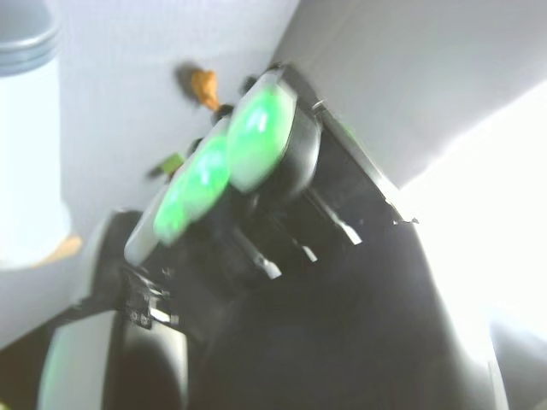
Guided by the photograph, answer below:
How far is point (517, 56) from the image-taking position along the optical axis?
0.366m

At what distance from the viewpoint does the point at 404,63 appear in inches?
17.61

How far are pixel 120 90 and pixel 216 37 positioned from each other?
0.376 feet

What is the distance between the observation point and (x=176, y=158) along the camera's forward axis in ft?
1.392

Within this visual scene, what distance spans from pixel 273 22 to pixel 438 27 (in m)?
0.234

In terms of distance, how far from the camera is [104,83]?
0.245m

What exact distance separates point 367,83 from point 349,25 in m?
0.095

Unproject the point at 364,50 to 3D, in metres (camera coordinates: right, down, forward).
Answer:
(0.120, -0.279, 0.467)

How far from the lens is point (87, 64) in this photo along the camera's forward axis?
0.722 ft

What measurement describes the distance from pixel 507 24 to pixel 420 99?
0.143 m

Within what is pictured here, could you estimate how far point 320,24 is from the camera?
47.7 cm

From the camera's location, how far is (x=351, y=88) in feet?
1.692

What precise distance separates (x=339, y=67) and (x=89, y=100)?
0.407m

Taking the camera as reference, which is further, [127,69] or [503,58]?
[503,58]

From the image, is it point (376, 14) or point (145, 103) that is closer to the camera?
point (145, 103)

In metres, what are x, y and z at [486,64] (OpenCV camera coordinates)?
(0.273, -0.217, 0.391)

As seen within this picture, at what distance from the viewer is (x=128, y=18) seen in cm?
21.5

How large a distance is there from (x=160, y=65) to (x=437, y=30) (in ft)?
1.229

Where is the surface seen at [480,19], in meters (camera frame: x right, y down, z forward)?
(0.247, -0.262, 0.361)

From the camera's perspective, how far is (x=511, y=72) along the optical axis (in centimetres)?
38.2

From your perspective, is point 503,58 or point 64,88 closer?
point 64,88
